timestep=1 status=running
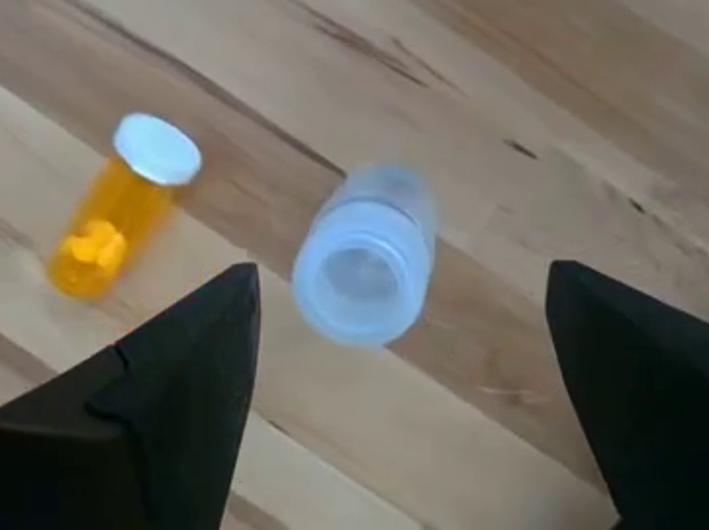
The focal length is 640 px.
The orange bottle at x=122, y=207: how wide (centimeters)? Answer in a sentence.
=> Measured across, the orange bottle at x=122, y=207 comes to 3 centimetres.
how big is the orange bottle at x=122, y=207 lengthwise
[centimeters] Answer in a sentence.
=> The span of the orange bottle at x=122, y=207 along its longest direction is 7 centimetres.
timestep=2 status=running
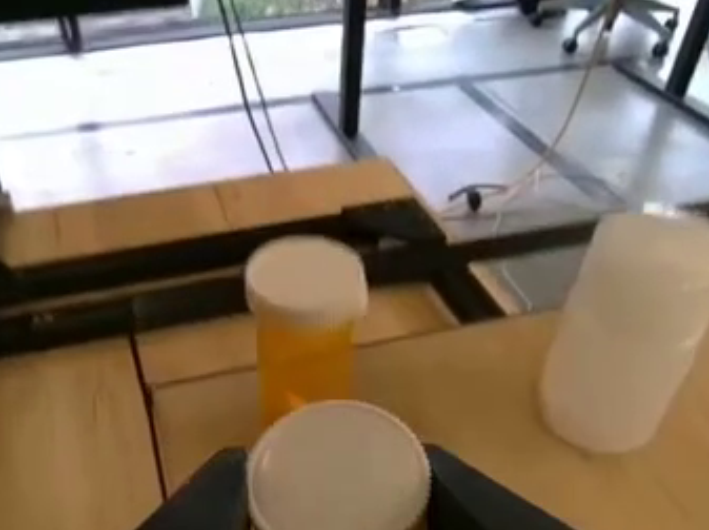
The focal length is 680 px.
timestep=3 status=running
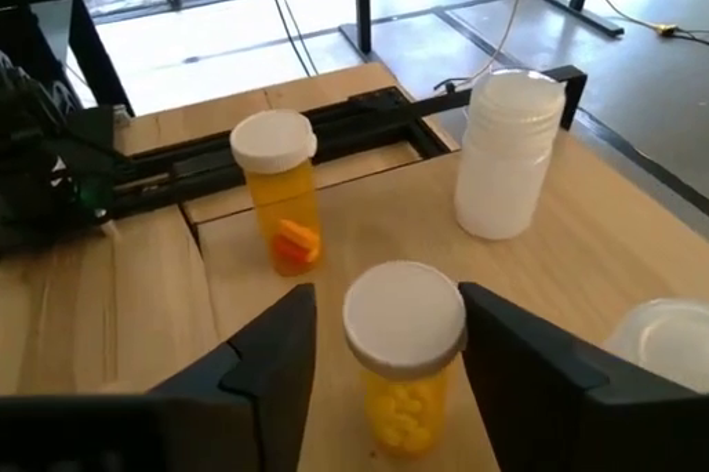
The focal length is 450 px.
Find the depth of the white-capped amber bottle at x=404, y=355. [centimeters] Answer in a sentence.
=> Seen from the camera, the white-capped amber bottle at x=404, y=355 lies at a depth of 9 centimetres.
